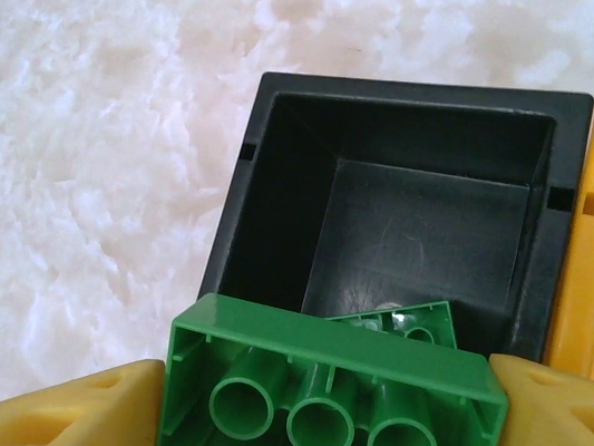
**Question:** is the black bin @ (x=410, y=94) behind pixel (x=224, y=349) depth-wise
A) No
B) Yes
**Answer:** B

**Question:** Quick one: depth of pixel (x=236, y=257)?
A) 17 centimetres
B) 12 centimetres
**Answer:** A

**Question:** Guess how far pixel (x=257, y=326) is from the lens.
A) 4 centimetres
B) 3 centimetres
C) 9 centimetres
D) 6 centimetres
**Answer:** C

